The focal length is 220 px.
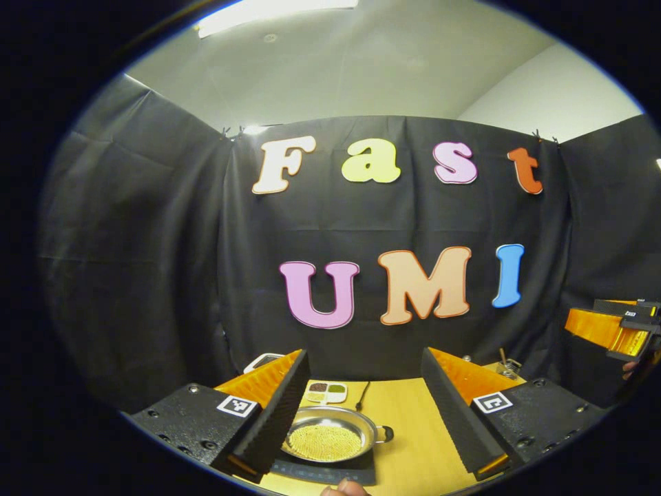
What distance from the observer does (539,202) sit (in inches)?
24.25

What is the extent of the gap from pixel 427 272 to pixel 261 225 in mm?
655

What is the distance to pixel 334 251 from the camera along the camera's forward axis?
777mm

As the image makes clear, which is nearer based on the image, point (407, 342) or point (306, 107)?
point (407, 342)

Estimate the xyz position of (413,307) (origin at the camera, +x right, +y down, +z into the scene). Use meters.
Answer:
(0.291, 0.243, 0.718)

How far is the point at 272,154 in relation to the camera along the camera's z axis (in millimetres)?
872

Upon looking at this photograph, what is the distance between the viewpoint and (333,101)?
61.86 inches

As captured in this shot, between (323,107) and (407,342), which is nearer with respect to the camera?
(407,342)

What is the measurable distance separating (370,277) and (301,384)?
0.654 meters

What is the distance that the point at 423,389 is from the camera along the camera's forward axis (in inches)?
24.49

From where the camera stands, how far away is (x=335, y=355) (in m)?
0.763

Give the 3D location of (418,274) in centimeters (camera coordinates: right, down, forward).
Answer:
(30.4, 10.5, 71.1)

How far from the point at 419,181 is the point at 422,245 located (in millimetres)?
277

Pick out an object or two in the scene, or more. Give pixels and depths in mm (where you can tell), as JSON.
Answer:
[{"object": "steel pot", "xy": [325, 441]}, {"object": "black induction cooktop", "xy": [329, 473]}, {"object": "white toaster", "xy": [264, 359]}, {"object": "stick", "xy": [502, 353], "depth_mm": 560}, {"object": "black cable", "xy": [359, 402]}]

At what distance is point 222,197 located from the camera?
0.885 m

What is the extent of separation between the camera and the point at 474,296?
2.226 ft

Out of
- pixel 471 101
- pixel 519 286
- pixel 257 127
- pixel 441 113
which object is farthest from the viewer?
pixel 441 113

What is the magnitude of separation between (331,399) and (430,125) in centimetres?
132.3
